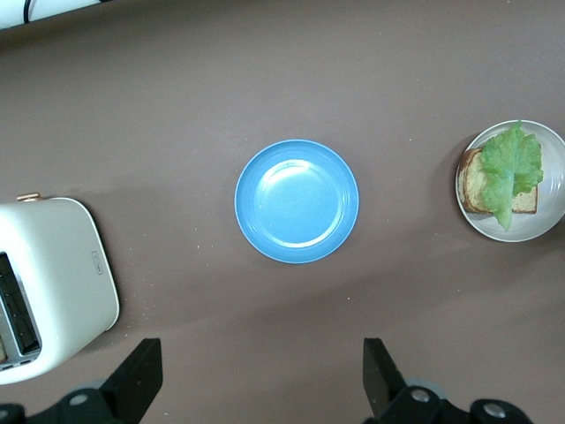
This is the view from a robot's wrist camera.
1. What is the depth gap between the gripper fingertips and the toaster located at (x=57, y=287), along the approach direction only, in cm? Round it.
About 26 cm
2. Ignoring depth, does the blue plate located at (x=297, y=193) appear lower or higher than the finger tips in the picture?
Higher
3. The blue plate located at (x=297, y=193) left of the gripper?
Nope
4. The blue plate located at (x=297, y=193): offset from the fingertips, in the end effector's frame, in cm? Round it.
3 cm to the right, 6 cm up and 40 cm forward
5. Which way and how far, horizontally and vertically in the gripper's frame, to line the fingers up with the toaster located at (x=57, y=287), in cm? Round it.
28 cm to the left and 5 cm down
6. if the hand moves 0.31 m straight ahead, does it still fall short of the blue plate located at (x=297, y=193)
Yep
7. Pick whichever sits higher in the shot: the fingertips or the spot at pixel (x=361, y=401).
The fingertips
